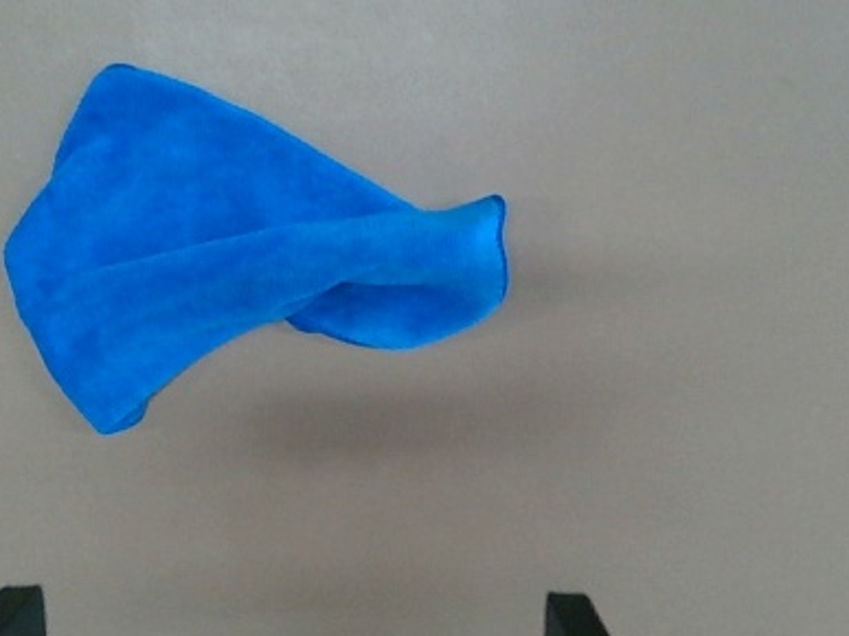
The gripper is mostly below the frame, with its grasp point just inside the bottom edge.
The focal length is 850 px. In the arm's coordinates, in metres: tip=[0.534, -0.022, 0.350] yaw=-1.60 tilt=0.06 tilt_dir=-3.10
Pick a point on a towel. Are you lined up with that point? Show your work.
Towel: pixel (185, 226)
Going straight down, the gripper lands at: (332, 299)
Gap right in the picture ≈ -0.087 m
Gap up in the picture ≈ 0.043 m
Picture right, in the arm's axes = (cos(yaw), sin(yaw)) = (cos(-1.60), sin(-1.60)) = (-0.029, -1.000)
Picture up, in the arm's axes = (-sin(yaw), cos(yaw)) = (1.000, -0.029)
Move = gap right × picture right + gap up × picture up = -0.087 × (-0.029, -1.000) + 0.043 × (1.000, -0.029) = (0.046, 0.086) m
Goal = tip + move = (0.534, -0.022) + (0.046, 0.086) = (0.580, 0.064) m
Length of the move = √(0.046² + 0.086²) = 0.098 m
Lined up (within 0.02 m)? 0.098 ≥ 0.02, so no
